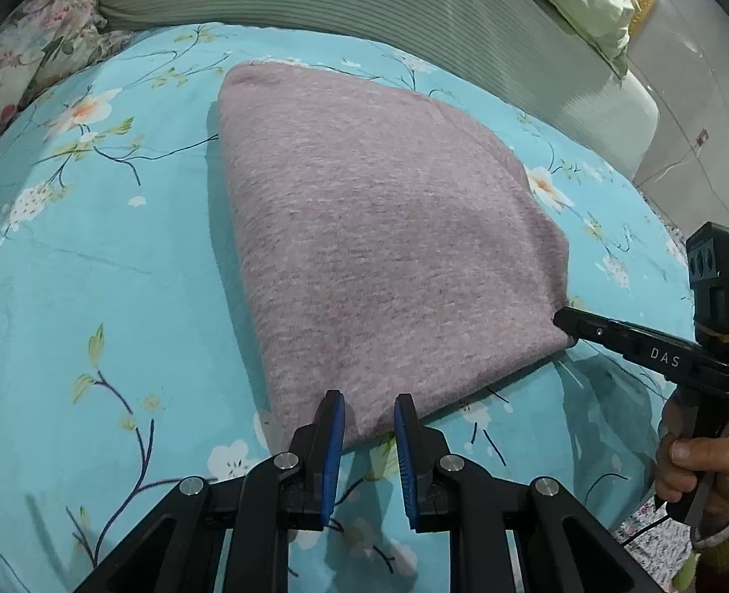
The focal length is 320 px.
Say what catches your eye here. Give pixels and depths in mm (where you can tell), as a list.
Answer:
- mauve knit garment (374,232): 143 mm
- blue floral bedspread (93,283)
- ribbed green cushion (323,2)

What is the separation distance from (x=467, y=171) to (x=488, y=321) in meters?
0.110

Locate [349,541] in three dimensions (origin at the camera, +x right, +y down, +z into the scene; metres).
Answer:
(-0.006, 0.092, 0.094)

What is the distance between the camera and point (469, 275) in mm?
161

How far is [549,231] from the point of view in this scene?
0.203 metres

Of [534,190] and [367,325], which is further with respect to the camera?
[534,190]

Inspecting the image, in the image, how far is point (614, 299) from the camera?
0.267 meters

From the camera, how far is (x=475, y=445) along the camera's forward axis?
0.134 m

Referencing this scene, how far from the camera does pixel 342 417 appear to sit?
102 millimetres

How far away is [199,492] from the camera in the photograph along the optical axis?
60 millimetres

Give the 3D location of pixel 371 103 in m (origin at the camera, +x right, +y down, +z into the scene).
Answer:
(0.005, -0.157, 0.223)

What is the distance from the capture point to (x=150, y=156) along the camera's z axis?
0.181 m

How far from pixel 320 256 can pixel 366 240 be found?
0.023 meters

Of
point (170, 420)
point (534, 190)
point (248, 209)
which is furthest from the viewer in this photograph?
point (534, 190)

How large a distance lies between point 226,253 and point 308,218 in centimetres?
5.3

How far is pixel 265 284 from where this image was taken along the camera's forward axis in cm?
12.4

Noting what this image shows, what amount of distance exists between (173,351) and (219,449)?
47 millimetres

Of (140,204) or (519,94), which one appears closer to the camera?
(140,204)
